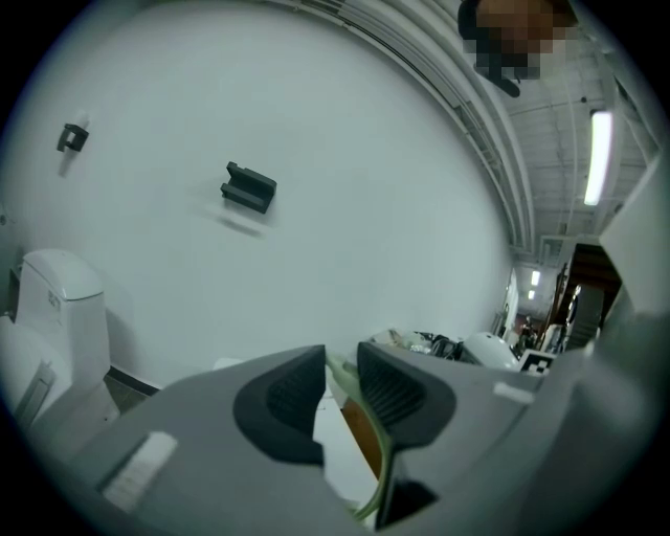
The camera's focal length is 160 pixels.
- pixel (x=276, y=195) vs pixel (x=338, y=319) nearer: pixel (x=276, y=195)
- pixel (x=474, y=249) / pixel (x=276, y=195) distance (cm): 157.5
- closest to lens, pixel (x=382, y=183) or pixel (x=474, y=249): pixel (x=382, y=183)
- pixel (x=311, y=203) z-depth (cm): 59.4
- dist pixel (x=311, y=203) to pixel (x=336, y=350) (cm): 68.8
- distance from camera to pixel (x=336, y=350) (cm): 73.3
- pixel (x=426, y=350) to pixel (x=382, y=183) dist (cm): 84.9
